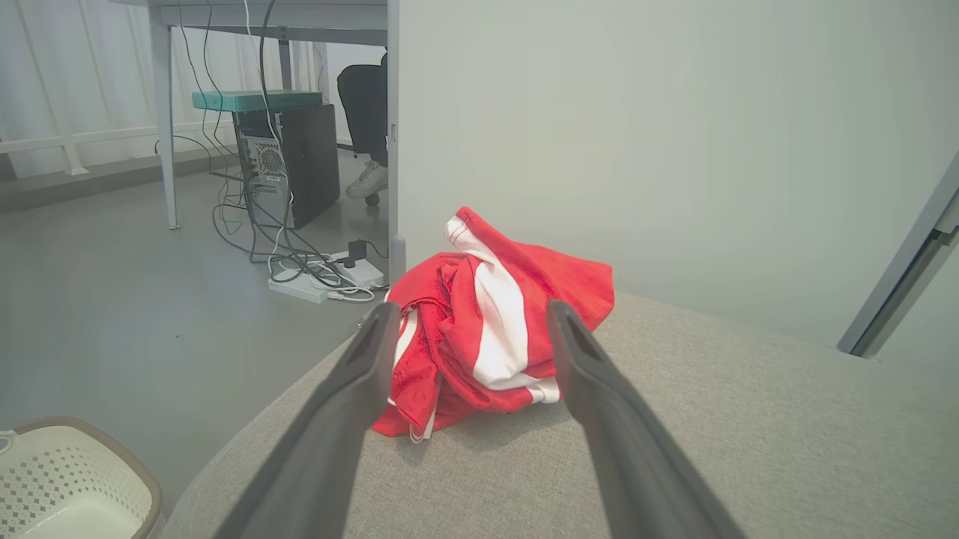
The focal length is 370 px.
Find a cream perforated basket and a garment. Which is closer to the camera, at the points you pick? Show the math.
Cream perforated basket: pixel (78, 487), depth ≈ 48.0 cm
Garment: pixel (474, 365), depth ≈ 24.2 cm
Comparison: 24.2 < 48.0
Closer to the camera: garment
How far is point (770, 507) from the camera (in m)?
0.24
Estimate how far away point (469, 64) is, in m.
0.71
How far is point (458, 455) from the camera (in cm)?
26.3
